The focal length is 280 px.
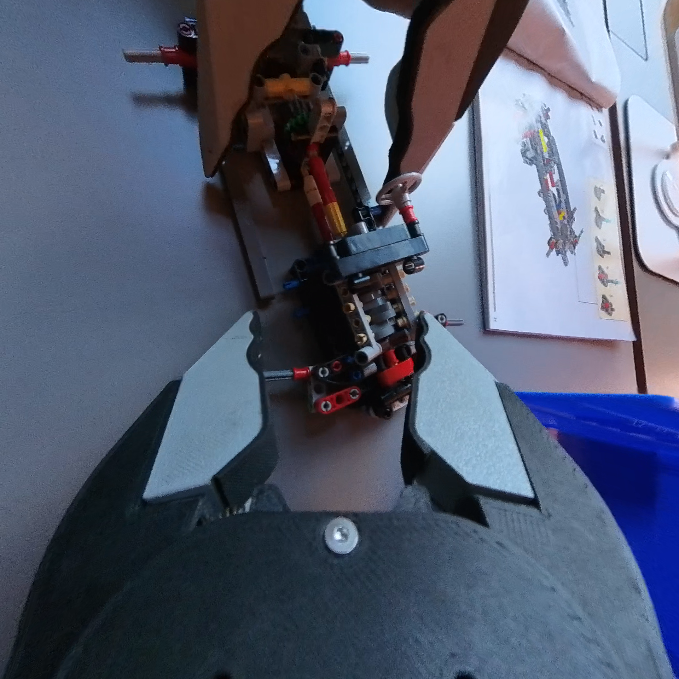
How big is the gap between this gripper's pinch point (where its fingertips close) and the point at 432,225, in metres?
0.112

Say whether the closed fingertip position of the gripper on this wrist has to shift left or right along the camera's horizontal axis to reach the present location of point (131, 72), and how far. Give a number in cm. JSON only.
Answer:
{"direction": "left", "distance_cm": 10.3}

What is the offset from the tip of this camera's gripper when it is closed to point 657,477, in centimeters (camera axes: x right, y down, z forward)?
(31.6, 15.1, 13.0)

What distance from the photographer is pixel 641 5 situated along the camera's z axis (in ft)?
1.299

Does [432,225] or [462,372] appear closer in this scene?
[462,372]

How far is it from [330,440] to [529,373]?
177 millimetres

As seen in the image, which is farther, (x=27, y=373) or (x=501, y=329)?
(x=501, y=329)

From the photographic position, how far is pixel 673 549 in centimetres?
26.4

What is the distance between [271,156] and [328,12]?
0.128 meters

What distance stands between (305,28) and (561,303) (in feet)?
0.896

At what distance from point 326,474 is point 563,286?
0.261 m

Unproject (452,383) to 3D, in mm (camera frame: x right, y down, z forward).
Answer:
(35, 14, 89)

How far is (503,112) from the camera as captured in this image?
0.247m

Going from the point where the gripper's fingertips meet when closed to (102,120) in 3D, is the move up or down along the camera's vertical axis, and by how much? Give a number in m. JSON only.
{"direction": "up", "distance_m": 0.089}

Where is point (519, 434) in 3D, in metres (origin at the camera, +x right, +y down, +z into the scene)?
(0.046, 0.024, 0.073)

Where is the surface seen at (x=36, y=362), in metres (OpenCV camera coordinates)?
(-0.124, 0.009, 0.116)

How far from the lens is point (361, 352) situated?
0.134 m

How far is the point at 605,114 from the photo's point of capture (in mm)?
321

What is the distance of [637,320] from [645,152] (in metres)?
0.217

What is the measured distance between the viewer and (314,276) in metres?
0.144

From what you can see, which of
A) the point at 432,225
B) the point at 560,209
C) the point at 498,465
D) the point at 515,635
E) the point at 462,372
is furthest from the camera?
the point at 560,209

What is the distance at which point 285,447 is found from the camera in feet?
0.496

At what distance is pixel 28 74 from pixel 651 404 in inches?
11.66

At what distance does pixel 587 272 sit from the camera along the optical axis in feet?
0.897

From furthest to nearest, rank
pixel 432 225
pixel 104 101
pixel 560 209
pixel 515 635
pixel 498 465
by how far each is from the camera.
pixel 560 209, pixel 432 225, pixel 104 101, pixel 498 465, pixel 515 635

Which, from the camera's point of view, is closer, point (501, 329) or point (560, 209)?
point (501, 329)

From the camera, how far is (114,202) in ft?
0.436
